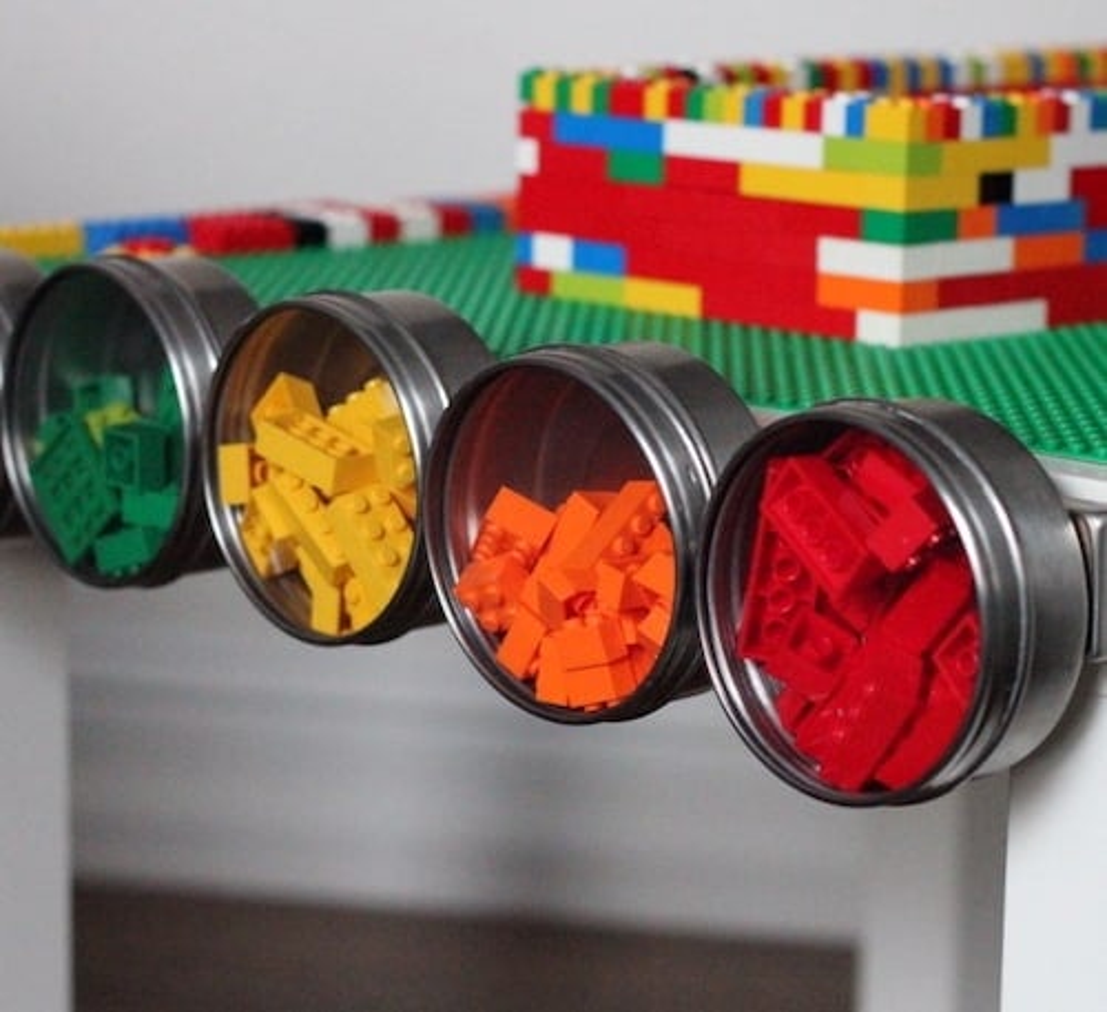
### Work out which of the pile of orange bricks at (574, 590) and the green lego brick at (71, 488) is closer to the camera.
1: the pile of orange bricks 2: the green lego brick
1

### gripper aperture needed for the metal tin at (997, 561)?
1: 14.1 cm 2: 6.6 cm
2

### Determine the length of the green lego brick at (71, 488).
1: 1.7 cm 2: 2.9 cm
2

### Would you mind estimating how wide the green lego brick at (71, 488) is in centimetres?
1.5 cm

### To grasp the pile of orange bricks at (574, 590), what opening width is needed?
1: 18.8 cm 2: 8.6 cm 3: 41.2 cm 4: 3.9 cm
4

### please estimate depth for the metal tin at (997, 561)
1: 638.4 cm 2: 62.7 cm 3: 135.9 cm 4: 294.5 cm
2

